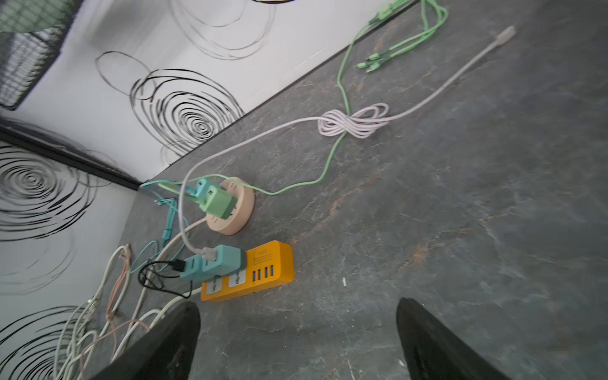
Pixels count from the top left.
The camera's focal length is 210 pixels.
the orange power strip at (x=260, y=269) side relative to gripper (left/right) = left
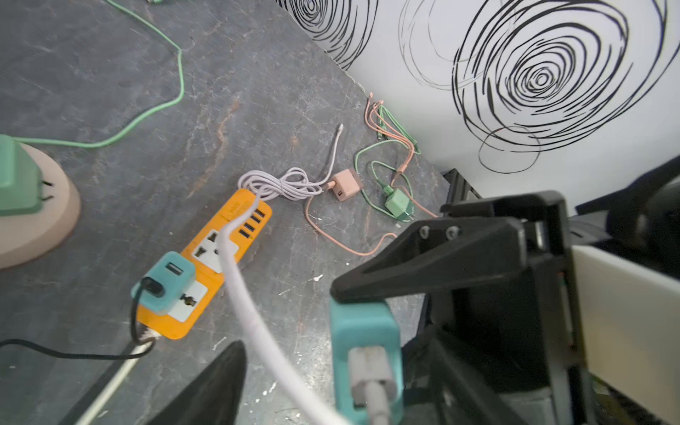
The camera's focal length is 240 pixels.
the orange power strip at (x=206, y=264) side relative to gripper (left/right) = left
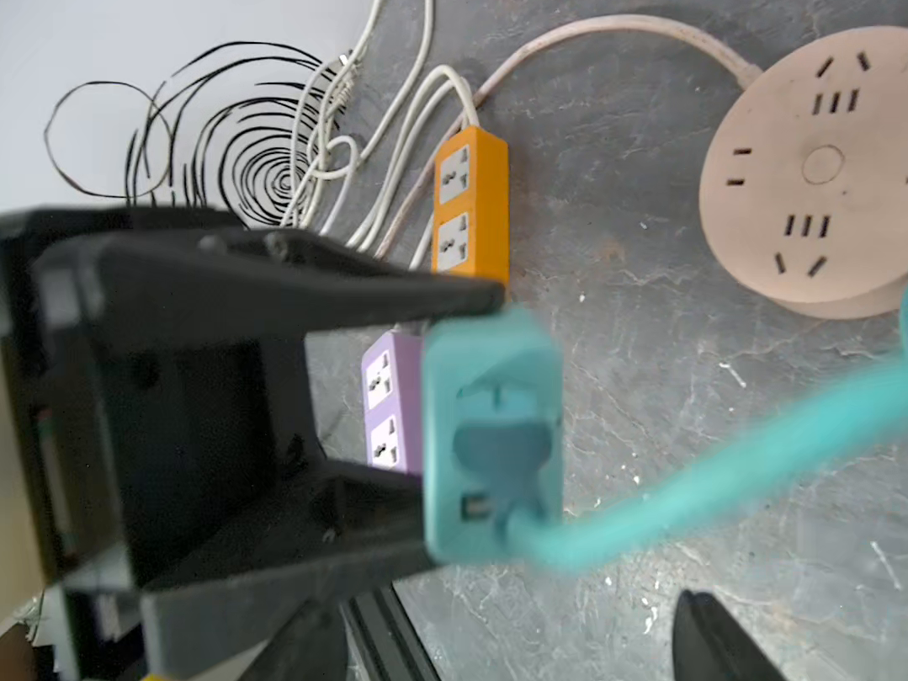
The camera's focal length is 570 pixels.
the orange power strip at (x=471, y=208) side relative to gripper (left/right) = left
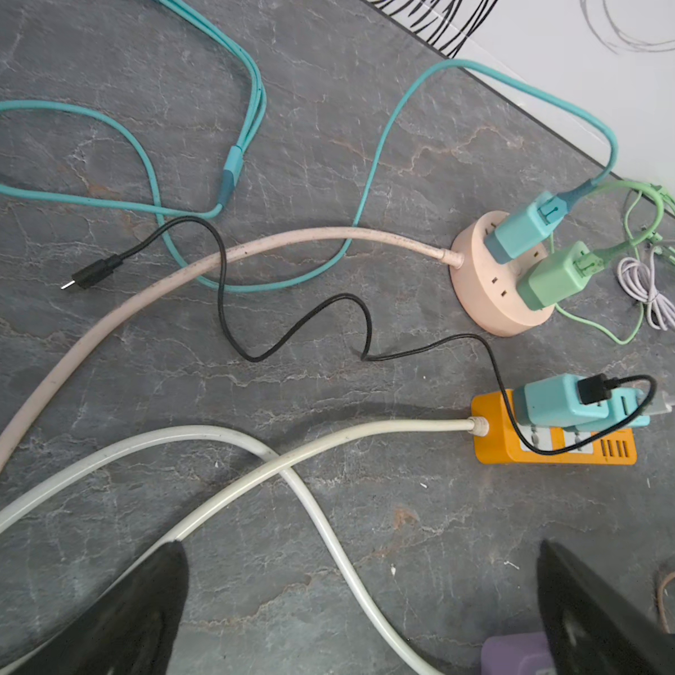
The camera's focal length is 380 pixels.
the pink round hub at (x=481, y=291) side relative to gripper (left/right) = right
